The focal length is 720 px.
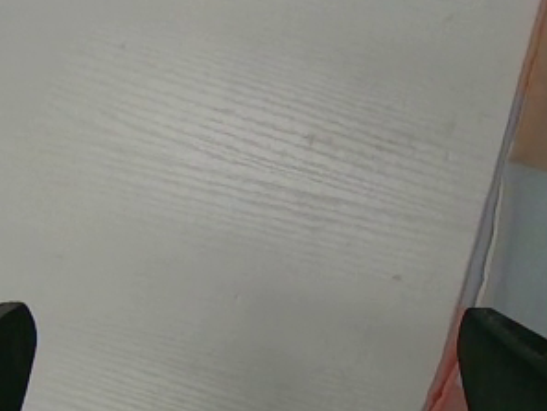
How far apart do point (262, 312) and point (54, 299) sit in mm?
98

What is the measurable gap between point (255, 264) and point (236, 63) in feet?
0.31

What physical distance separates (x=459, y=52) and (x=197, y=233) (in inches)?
5.81

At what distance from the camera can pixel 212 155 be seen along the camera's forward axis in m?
0.34

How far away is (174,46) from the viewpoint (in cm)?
33.9

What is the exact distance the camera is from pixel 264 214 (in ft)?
1.10

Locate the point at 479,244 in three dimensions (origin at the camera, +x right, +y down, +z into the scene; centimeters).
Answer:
(9.5, 1.8, 33.2)

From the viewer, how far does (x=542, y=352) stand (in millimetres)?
110

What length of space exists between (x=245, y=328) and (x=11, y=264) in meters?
0.11

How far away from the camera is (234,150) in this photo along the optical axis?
0.34 meters

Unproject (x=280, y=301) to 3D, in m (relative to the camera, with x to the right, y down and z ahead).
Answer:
(0.003, 0.045, 0.334)

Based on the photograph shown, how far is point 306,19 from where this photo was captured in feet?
1.11

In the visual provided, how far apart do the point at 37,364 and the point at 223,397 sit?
8.9 centimetres

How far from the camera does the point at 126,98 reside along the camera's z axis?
0.34 m

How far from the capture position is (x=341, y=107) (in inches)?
13.27

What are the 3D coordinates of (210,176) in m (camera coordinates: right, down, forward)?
(-0.029, -0.013, 0.337)

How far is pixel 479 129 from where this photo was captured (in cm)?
33.5

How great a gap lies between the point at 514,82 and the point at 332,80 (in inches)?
3.33
